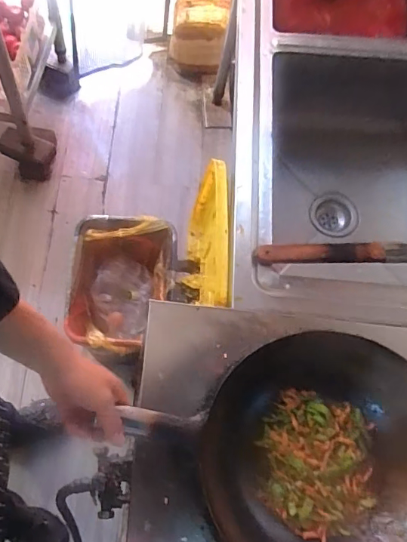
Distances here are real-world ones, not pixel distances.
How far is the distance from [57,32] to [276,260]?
1.335 m

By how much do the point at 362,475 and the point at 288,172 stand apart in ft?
2.286

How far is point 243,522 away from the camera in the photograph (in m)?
0.572

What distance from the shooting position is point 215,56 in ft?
6.068

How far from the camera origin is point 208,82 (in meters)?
1.865

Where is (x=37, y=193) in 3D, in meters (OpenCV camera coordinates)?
(-0.663, -0.291, 1.620)

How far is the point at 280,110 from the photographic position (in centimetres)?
111.6

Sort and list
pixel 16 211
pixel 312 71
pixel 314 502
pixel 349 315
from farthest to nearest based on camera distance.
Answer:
pixel 16 211 > pixel 312 71 > pixel 349 315 > pixel 314 502

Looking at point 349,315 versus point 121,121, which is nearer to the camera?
point 349,315

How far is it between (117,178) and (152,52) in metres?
0.631

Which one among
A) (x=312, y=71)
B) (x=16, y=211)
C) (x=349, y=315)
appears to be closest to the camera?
(x=349, y=315)

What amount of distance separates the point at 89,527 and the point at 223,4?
2055 millimetres

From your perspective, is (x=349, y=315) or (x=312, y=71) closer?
(x=349, y=315)

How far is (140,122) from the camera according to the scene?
1858mm

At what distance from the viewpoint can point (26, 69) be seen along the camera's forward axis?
1.335 metres

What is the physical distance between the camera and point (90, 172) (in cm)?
165.0

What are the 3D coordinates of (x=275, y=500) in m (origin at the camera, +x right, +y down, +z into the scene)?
(0.098, 0.347, 0.649)

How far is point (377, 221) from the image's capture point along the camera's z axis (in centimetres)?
110.4

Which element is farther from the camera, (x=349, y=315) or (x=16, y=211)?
(x=16, y=211)

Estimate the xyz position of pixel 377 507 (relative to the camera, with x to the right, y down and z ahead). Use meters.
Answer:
(0.240, 0.349, 0.659)

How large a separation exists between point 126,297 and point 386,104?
2.537 feet

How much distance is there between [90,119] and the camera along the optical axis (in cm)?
180.2

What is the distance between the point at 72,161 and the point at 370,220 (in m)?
1.064
